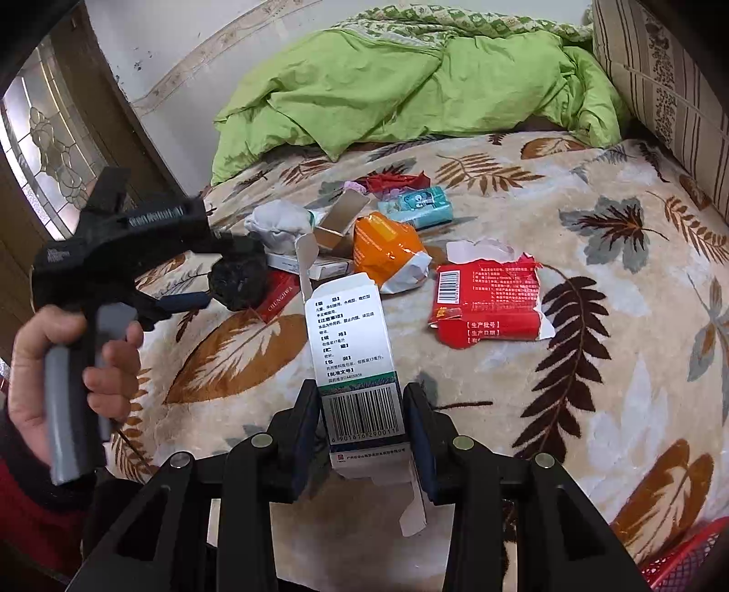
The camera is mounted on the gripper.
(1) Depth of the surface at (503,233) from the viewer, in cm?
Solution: 24.3 centimetres
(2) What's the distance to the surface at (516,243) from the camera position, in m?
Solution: 0.229 metres
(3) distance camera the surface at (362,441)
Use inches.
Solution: 4.1 inches
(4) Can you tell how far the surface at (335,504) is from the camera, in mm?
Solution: 142 millimetres
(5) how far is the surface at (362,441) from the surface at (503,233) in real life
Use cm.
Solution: 23.8 centimetres
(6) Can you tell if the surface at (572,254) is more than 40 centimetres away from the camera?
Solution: No
